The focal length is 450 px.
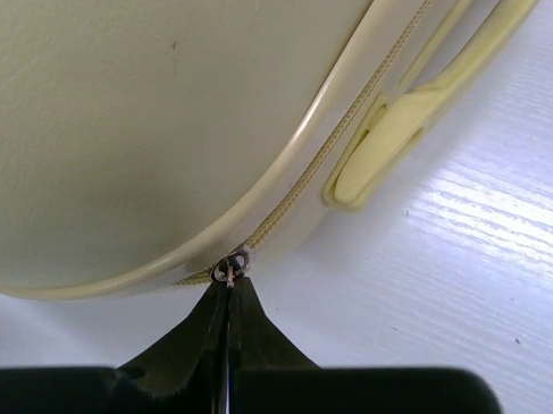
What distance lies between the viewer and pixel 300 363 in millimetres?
78

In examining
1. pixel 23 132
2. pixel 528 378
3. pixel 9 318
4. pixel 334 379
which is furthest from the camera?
pixel 9 318

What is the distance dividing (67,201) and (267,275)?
0.552ft

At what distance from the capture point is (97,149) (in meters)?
0.087

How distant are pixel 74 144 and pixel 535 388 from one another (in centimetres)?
22.4

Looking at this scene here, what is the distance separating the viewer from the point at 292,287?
0.812ft

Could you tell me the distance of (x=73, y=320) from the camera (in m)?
0.276

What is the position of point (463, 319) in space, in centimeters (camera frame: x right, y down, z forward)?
(9.2, 5.5, 22.3)

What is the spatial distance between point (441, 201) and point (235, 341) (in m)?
0.179

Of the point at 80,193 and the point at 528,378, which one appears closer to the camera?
the point at 80,193

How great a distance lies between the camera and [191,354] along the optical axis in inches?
3.23

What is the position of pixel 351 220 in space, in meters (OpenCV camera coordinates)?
(0.040, 0.008, 0.247)

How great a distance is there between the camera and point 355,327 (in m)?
0.235

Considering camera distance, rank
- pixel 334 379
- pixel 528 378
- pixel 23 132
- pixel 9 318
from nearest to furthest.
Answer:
pixel 334 379 → pixel 23 132 → pixel 528 378 → pixel 9 318

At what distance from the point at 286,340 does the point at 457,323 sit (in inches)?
6.35

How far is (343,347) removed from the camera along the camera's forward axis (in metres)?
0.234

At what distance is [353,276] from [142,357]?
17.2cm

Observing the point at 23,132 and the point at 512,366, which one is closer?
the point at 23,132

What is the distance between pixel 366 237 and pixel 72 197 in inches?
6.99

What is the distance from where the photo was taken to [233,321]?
0.102 metres

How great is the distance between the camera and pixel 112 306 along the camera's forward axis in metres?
0.272

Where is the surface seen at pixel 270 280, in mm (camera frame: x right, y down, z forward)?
(-3, 41, 251)

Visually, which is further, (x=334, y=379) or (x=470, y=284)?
(x=470, y=284)
